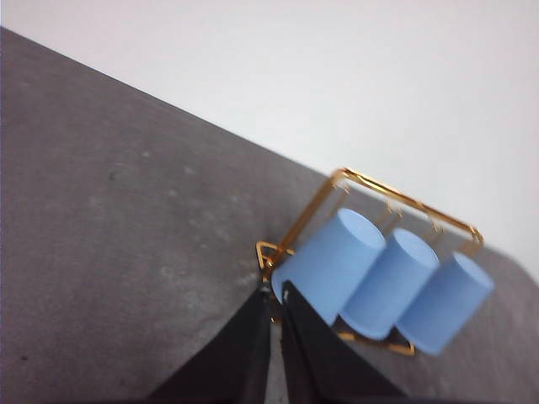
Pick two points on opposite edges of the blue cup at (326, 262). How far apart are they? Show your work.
True size ≈ 6.8 cm
Opposite edges: (301, 245), (358, 283)
Size in pixels = √((358 - 301)² + (283 - 245)²) = 69 px
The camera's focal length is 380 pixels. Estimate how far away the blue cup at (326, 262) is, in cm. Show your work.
Depth = focal length × true size / size in pixels = 380 × 6.8 / 69 = 37.4 cm
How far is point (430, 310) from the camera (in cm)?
43.5
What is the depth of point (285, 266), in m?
0.408
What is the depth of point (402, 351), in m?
0.511
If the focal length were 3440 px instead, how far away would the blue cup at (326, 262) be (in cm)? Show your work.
Depth = focal length × true size / size in pixels = 3440 × 6.8 / 69 = 339.0 cm
